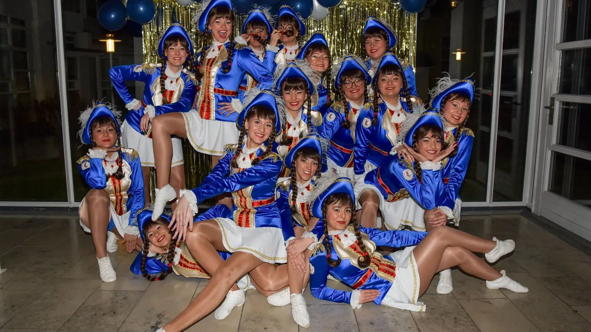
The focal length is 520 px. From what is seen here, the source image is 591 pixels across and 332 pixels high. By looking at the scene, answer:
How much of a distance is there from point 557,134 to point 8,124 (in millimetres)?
5254

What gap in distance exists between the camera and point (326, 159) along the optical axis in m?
3.97

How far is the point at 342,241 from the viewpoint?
3022 mm

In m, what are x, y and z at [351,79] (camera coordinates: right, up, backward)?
(0.43, 0.66, -3.97)

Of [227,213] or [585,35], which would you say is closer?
[227,213]

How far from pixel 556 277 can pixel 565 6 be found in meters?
2.50

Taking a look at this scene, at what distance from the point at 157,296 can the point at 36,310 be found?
693 millimetres

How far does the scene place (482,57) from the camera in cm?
504

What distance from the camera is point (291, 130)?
364 cm

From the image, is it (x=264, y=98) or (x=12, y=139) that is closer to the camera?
(x=264, y=98)

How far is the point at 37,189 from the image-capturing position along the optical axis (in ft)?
17.4

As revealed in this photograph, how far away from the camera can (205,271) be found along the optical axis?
336 centimetres

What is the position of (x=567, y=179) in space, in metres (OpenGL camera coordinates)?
(2.42, -0.12, -4.65)

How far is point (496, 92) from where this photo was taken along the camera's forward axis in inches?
199

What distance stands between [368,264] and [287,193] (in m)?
0.73

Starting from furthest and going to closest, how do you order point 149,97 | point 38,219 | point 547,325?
1. point 38,219
2. point 149,97
3. point 547,325

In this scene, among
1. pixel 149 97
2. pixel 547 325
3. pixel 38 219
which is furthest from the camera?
pixel 38 219

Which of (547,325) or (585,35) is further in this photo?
(585,35)

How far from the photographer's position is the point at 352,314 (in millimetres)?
3035

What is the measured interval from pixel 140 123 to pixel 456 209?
238 cm

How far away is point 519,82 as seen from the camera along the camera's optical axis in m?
5.07

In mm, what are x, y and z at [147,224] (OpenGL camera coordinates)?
(-940, -370, -3309)

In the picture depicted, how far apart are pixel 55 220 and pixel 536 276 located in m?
4.13
